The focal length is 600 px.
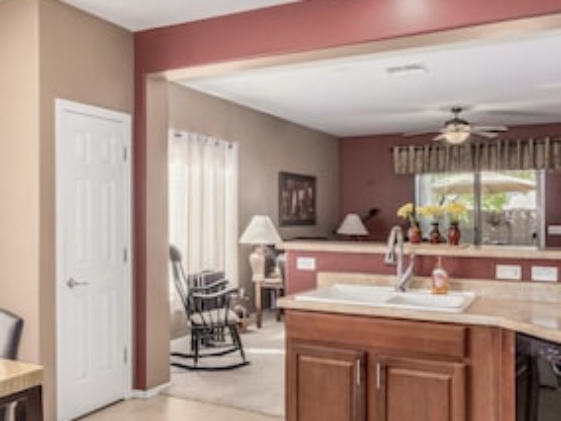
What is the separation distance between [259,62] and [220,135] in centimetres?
254

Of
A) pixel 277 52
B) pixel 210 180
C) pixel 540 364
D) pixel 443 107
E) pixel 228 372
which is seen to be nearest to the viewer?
pixel 540 364

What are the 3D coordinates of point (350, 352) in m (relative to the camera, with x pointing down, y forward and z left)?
(0.70, 2.95, -0.33)

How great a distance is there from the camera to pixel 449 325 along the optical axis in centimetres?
277

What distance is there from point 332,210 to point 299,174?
149 centimetres

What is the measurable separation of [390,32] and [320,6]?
1.49 ft

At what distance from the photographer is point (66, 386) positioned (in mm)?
3575

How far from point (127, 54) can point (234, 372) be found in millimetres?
2677

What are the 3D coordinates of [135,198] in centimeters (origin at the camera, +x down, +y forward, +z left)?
(-8, 421, 106)

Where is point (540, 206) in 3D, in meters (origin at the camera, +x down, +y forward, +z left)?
(-0.05, 8.78, -3.57)

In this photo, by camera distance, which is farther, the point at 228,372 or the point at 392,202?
the point at 392,202

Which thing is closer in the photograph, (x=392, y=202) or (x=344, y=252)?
(x=344, y=252)

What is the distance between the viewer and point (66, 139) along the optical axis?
3580 millimetres

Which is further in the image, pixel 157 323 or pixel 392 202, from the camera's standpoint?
pixel 392 202

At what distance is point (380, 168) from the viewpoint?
9583mm

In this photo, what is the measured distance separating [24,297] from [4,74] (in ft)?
4.49

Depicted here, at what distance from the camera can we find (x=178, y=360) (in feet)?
17.5

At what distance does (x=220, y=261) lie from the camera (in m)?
6.38

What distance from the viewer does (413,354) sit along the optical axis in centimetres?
283

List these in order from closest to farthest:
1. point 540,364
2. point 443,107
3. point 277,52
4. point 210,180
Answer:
point 540,364
point 277,52
point 210,180
point 443,107

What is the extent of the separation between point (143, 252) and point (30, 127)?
122 cm

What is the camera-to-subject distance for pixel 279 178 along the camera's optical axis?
305 inches

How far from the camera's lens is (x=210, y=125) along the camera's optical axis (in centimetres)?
618
